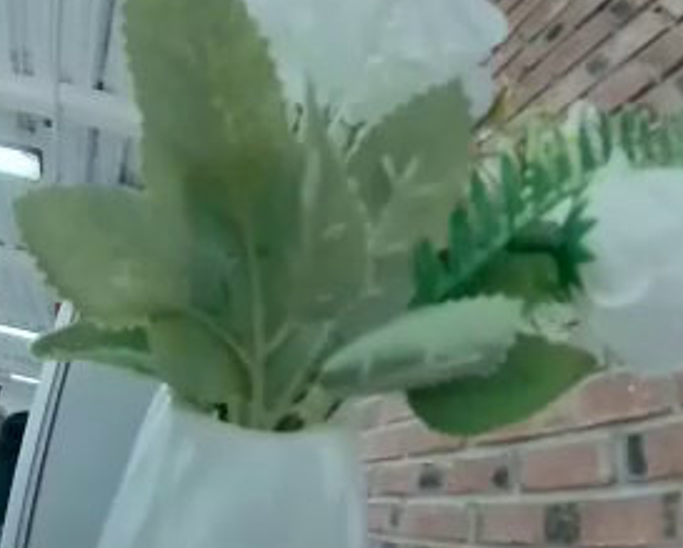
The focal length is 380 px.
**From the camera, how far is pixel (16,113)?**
Around 178.4 cm

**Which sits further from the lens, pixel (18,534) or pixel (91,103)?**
Pixel (91,103)

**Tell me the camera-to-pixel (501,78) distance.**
Around 66.6 cm

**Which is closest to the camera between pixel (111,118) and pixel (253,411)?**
Pixel (253,411)

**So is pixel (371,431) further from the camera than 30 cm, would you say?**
Yes

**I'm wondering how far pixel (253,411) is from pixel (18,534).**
Around 90.7 cm

